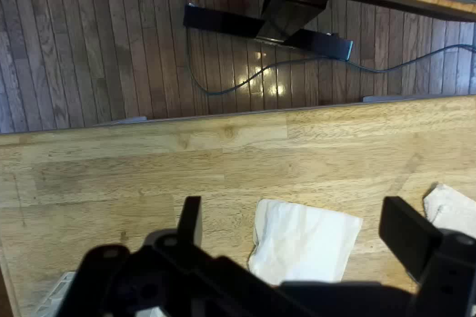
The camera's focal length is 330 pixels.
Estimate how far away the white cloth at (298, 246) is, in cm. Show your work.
True size ≈ 15.7 cm
Edges: (253, 238), (348, 256)
Apparent size = √((348 − 253)² + (256 − 238)²) = 97 px
Distance = focal length × true size / apparent size = 330 × 15.7 / 97 = 53.4 cm
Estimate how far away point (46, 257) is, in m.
0.53
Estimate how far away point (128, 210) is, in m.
0.52
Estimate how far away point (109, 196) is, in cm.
51.1
